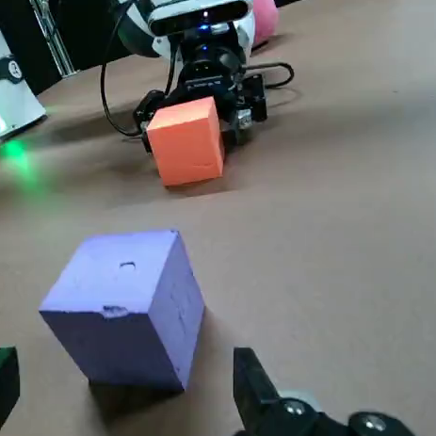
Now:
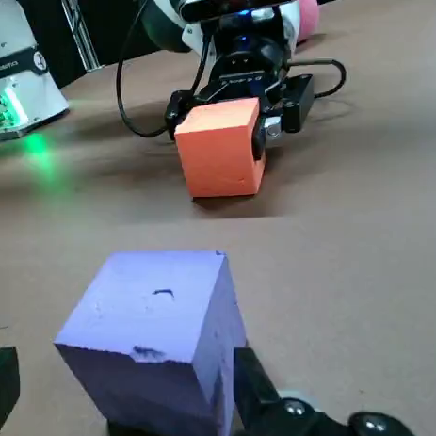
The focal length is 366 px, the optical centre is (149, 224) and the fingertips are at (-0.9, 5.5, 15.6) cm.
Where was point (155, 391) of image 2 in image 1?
[123, 343]
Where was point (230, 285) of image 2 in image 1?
[184, 257]
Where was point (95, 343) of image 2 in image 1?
[72, 307]
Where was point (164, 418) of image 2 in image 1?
[132, 369]
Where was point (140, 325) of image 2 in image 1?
[108, 289]
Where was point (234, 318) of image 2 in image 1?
[190, 286]
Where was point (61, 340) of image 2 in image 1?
[45, 307]
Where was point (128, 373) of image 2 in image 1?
[100, 330]
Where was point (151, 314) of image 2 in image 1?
[116, 281]
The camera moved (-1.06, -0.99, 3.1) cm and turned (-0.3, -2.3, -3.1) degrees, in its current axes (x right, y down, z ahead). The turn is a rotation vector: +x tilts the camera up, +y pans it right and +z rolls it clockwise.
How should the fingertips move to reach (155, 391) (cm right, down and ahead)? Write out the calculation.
Match in image 1: (123, 343)
Lens distortion: small
With the camera's turn undone = (123, 343) rotated by (0.3, 2.3, 3.1) degrees = (131, 339)
Parallax in y = 339 − 391 = -52 px
Pixels from centre = 339 − 224 = 115 px
Depth = (focal length × move down − pixels from centre × move ahead) / parallax = (366 × (-0.99) − 115 × 3.1) / (-52) = (-362.34 − 356.5) / (-52) = -718.84 / (-52) = 13.8 cm
Right of the camera = (x − centre x) × depth / focal length = (155 − 149) × 13.8 / 366 = 0.2 cm
Down from the camera = (y − centre y) × depth / focal length = (391 − 224) × 13.8 / 366 = 6.3 cm
From the fingertips = (right, down, depth) − fingertips = (0.2, 6.3, 13.8) − (-0.9, 5.5, 15.6) = (1.1, 0.8, -1.8) cm
Between the fingers? yes
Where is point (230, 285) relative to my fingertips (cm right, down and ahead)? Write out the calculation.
Match in image 1: (184, 257)
Lens distortion: small
With the camera's turn undone = (184, 257) rotated by (0.3, 2.3, 3.1) degrees = (197, 257)
Parallax in x = 197 − 230 = -33 px
Pixels from centre = 197 − 149 = 48 px
Depth = (focal length × move right − pixels from centre × move ahead) / parallax = (366 × (-1.06) − 48 × 3.1) / (-33) = (-387.96 − 148.8) / (-33) = -536.76 / (-33) = 16.3 cm
Right of the camera = (x − centre x) × depth / focal length = (230 − 149) × 16.3 / 366 = 3.6 cm
Down from the camera = (y − centre y) × depth / focal length = (285 − 224) × 16.3 / 366 = 2.7 cm
From the fingertips = (right, down, depth) − fingertips = (3.6, 2.7, 16.3) − (-0.9, 5.5, 15.6) = (4.5, -2.8, 0.7) cm
Between the fingers? no
